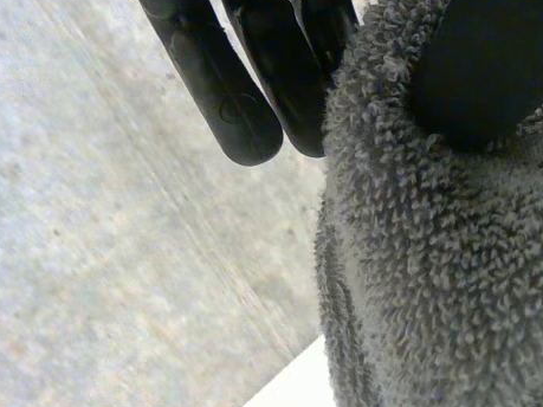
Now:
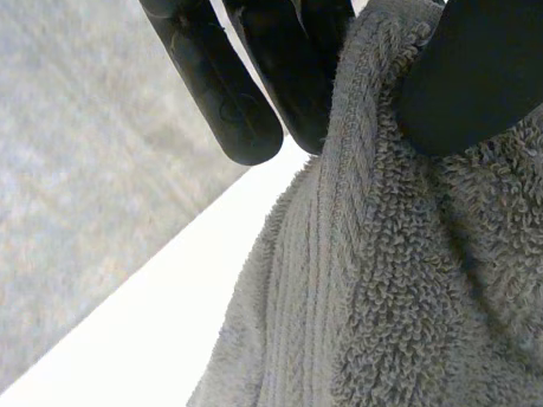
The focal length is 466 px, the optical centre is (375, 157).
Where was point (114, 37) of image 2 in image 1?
[236, 199]
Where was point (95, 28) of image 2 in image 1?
[222, 193]
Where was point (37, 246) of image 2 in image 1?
[155, 385]
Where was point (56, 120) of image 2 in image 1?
[184, 271]
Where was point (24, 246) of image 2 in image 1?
[145, 385]
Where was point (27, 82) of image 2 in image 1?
[167, 239]
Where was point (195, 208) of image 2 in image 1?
[290, 354]
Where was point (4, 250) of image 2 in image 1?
[129, 387]
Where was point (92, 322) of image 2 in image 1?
out of view
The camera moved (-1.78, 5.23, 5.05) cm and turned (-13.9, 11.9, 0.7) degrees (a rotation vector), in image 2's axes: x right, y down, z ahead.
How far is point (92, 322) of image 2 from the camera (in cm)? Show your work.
Same point in image 1: out of view, so can't triangulate
Estimated depth ≈ 52.1 cm
